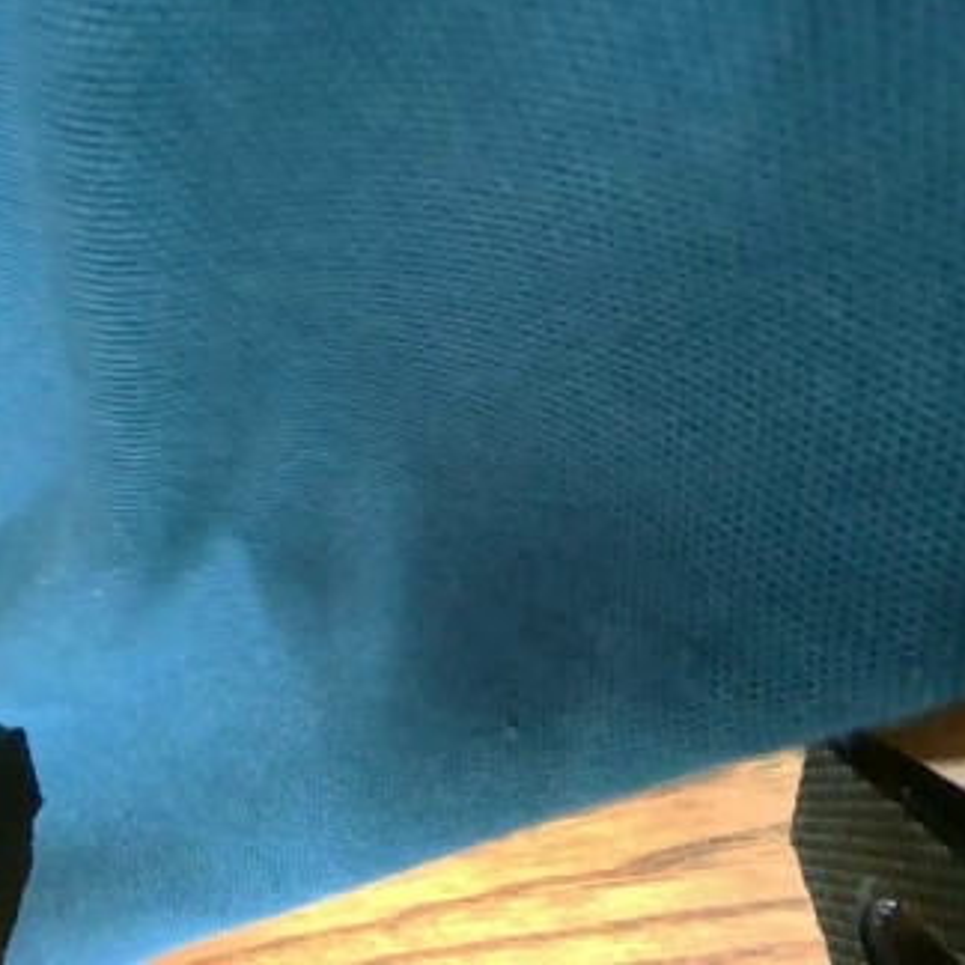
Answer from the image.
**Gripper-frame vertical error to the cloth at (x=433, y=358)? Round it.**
Move the gripper 4 cm up.

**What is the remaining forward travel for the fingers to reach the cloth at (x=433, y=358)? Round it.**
Around 2 cm forward.

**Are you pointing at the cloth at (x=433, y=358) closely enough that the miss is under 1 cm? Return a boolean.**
False

